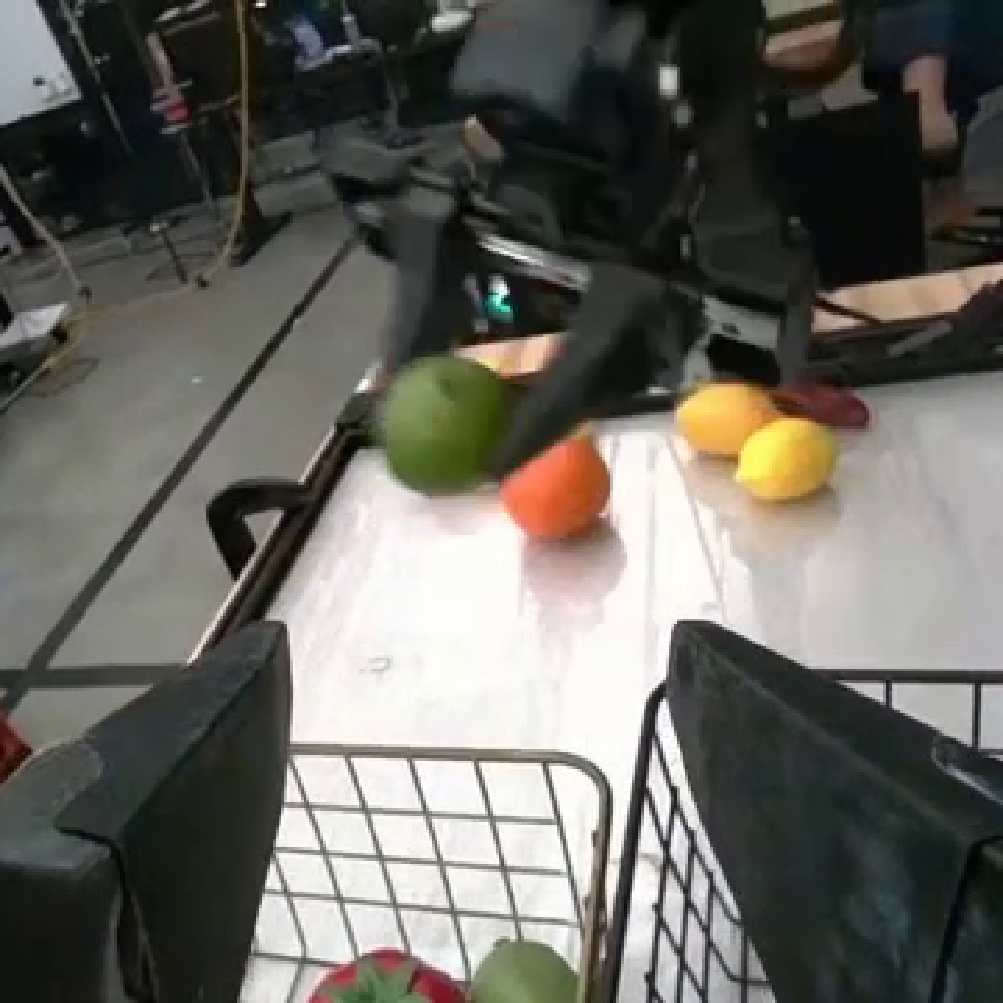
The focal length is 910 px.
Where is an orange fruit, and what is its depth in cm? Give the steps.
Position in the image: (555, 488)
Opposite edges: (518, 525), (606, 466)
Size in the image = √((606 − 518)² + (525 − 466)²) = 106 px
True size ≈ 7.4 cm
Depth = focal length × true size / size in the image = 910 × 7.4 / 106 = 63.5 cm
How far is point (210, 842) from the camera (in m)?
0.074
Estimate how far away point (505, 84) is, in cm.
27.3
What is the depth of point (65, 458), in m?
3.383
